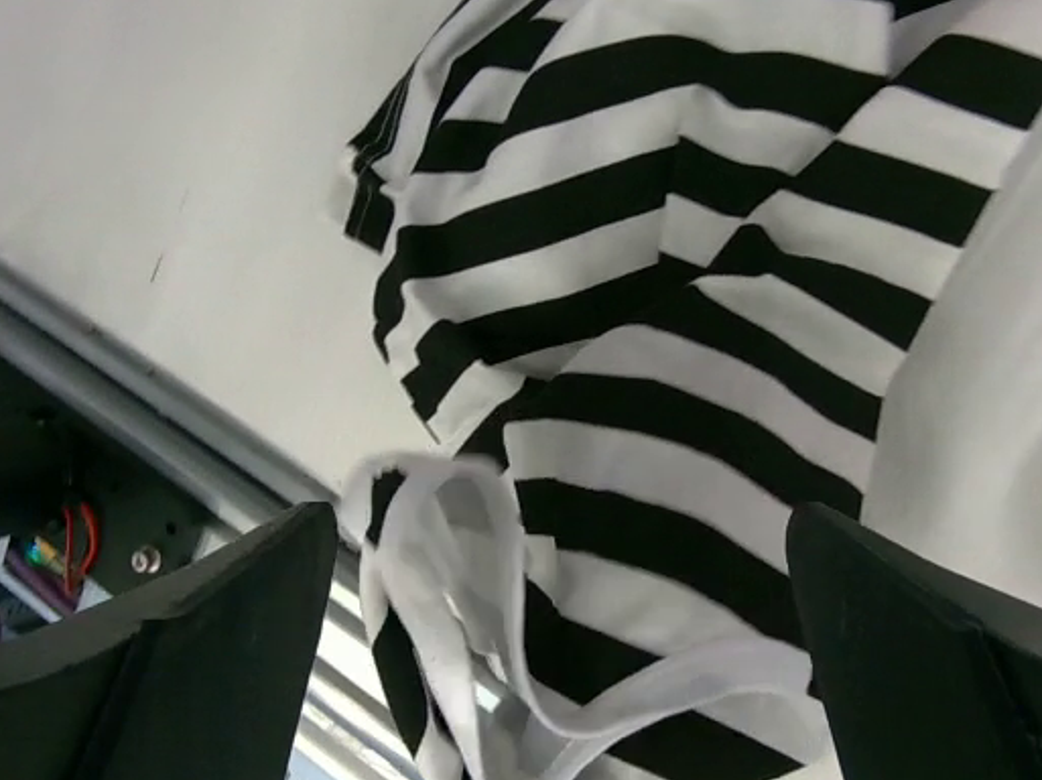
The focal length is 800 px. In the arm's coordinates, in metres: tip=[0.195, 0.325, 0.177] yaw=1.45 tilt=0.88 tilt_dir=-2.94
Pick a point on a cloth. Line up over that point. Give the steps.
Cloth: at (679, 177)
Where the gripper would land: (690, 464)
Gap right in the image ≈ -0.009 m
Gap up in the image ≈ 0.098 m
Image right, in the arm's axes = (cos(yaw), sin(yaw)) = (cos(1.45), sin(1.45)) = (0.121, 0.993)
Image up, in the arm's axes = (-sin(yaw), cos(yaw)) = (-0.993, 0.121)
Move = gap right × image right + gap up × image up = -0.009 × (0.121, 0.993) + 0.098 × (-0.993, 0.121) = (-0.098, 0.003) m
New position = tip + move = (0.195, 0.325) + (-0.098, 0.003) = (0.097, 0.328) m
Distance to move = √((-0.098)² + 0.003²) = 0.098 m
Lined up to begin with (within 0.02 m)? 0.098 ≥ 0.02, so no
